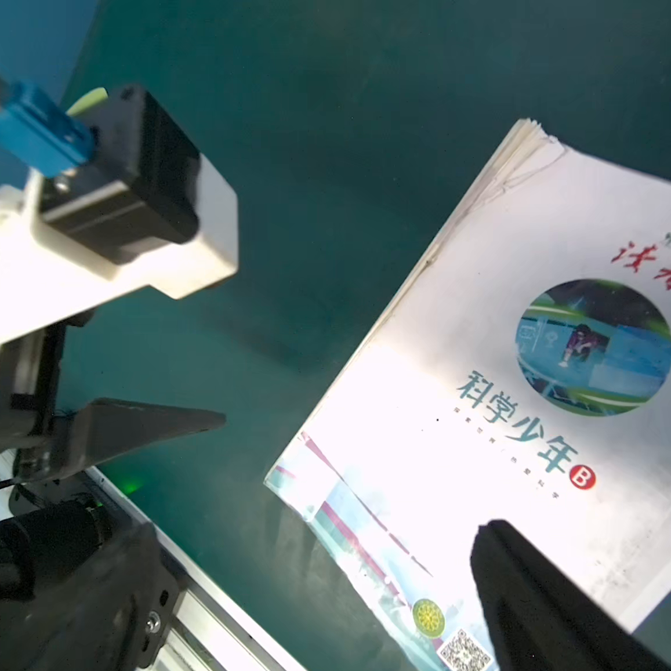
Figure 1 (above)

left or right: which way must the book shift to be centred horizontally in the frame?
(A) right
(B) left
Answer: B
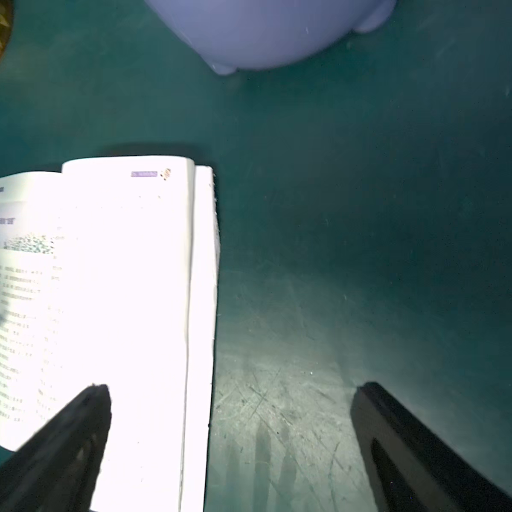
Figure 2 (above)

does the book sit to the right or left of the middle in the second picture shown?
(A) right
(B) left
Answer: B
